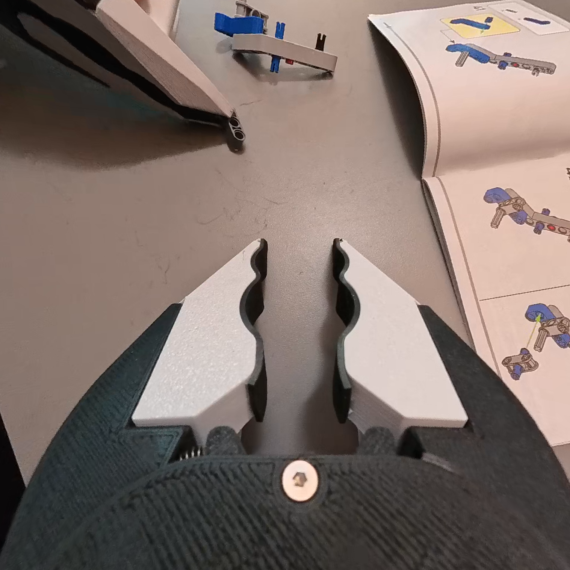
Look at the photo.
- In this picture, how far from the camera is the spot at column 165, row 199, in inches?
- about 6.5 in
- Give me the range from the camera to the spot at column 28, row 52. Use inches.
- about 7.5 in
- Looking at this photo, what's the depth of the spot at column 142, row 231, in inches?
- about 6.3 in
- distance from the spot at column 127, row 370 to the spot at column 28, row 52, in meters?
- about 0.237 m
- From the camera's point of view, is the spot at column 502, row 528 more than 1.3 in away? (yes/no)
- yes
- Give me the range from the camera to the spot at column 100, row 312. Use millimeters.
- about 152 mm
